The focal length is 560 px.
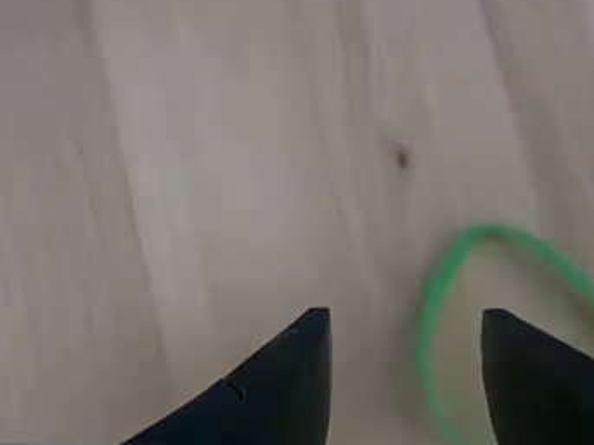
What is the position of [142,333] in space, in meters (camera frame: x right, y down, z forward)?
(-0.035, 0.026, 0.132)

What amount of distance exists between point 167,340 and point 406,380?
56 mm

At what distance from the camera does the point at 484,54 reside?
13.6cm

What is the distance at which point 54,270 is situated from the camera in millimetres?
135

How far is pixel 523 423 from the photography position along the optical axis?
81 mm

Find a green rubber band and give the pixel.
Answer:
[430,316]

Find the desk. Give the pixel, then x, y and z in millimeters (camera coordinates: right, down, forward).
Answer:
[40, 146], at (-61, -18, 139)

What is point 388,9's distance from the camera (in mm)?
139

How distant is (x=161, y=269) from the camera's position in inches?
5.25

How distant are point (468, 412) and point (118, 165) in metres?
0.10

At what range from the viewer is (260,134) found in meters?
0.14

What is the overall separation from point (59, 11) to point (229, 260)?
0.07 metres

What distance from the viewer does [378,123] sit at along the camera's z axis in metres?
0.14

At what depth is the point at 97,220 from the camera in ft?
0.45

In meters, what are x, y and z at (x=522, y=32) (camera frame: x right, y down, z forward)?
(0.056, -0.047, 0.137)

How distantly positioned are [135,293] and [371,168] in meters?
0.06
